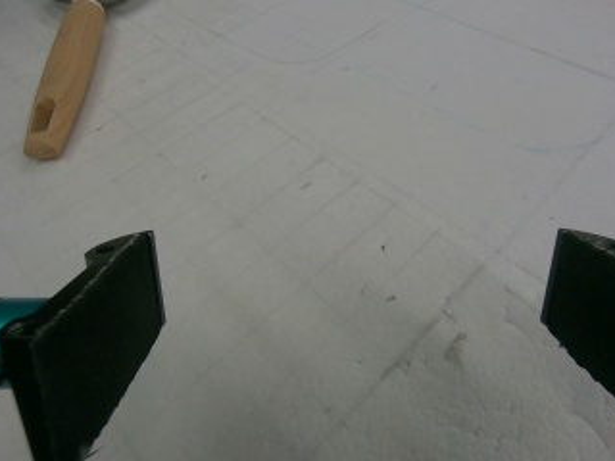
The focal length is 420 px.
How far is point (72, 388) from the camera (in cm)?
6.1
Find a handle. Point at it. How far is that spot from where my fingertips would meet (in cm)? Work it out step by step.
Where the fingertips would meet: pixel (339, 254), depth ≈ 11.2 cm
Handle: pixel (72, 60), depth ≈ 21.6 cm
Forward = object depth − fingertip depth = 21.6 − 11.2 = 10.4 cm
Right of the fingertips ≈ -13.1 cm
Down from the fingertips ≈ -9.5 cm
Straight-line distance = √(forward² + right² + down²) = √(10.4² + (-13.1)² + (-9.5)²) = 19.2 cm
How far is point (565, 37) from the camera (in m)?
0.222
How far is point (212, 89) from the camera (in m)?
0.218
